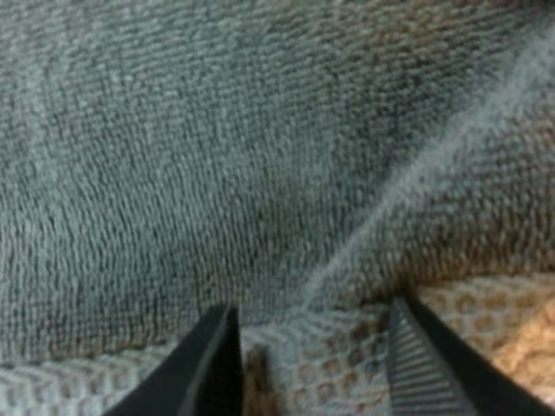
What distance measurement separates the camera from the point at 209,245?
12.6 cm

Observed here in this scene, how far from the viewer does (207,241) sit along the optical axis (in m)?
0.13
